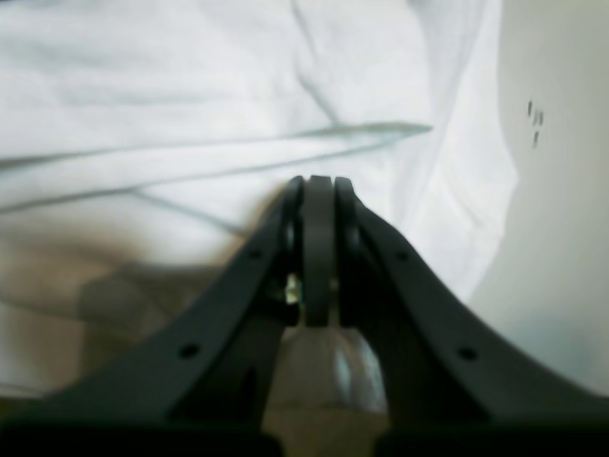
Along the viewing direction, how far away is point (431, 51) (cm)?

Approximately 13.2 cm.

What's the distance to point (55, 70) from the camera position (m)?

Approximately 0.106 m.

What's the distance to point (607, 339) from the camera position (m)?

Approximately 0.177 m.

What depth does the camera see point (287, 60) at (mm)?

Approximately 121 mm.

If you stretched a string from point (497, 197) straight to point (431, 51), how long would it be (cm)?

Approximately 6.7 cm.

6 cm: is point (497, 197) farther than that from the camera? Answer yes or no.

Yes.

